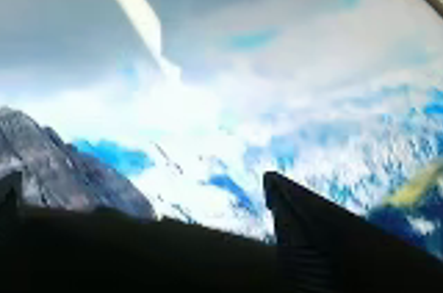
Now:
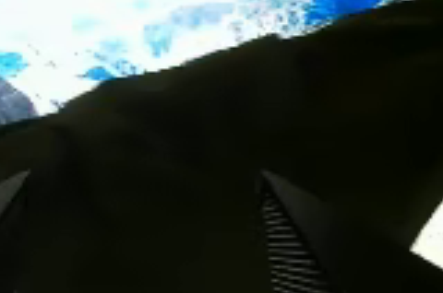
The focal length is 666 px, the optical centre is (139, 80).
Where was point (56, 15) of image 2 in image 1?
[183, 117]
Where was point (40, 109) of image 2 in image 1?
[157, 210]
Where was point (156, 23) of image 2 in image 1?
[281, 137]
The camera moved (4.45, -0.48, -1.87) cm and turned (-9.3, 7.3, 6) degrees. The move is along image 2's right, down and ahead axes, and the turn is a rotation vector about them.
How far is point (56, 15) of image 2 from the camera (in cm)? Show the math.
In image 1: (183, 117)
Lens distortion: small
Corrected for the turn = (183, 117) rotated by (9.3, -7.3, -6) degrees = (96, 8)
Disparity in x = 96 − 56 = 40 px
Pixels from centre = 96 − 139 = -43 px
Depth = (focal length × move right − pixels from centre × move ahead) ÷ disparity = (666 × 4.45 − (-43) × (-1.87)) ÷ 40 = (2963.7 − 80.41) ÷ 40 = 2883.29 ÷ 40 = 72.1 cm
